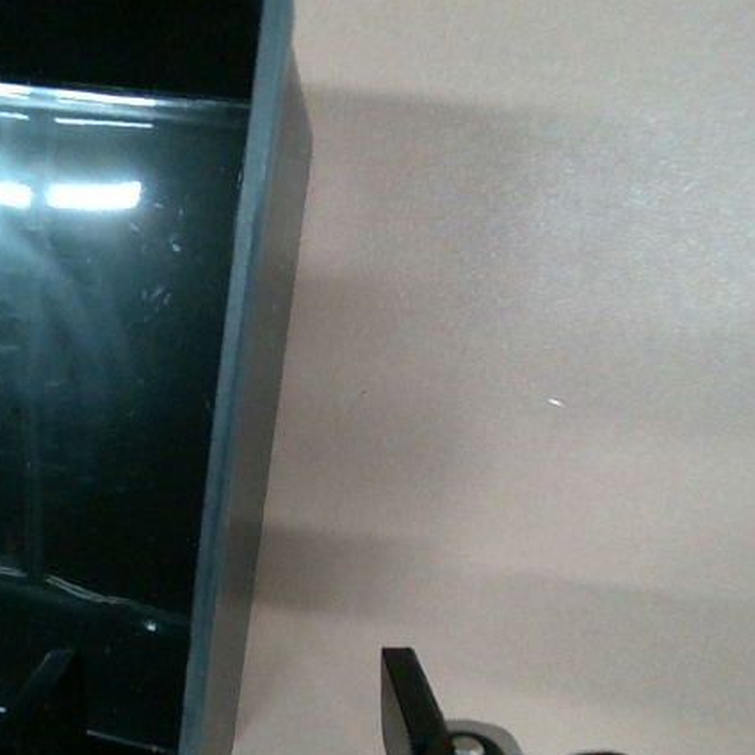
Left of the end effector or right of it, where's the box seen at (0,221)?

Hmm, left.

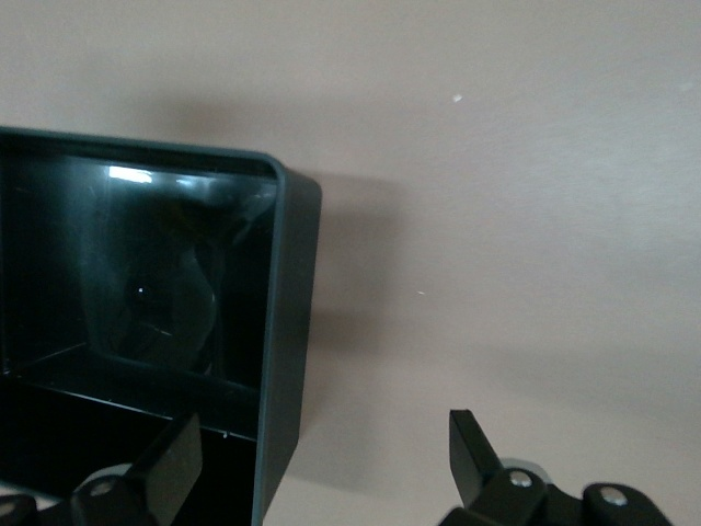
Left of the end effector or right of it, where's the box seen at (157,282)?

Hmm, left.

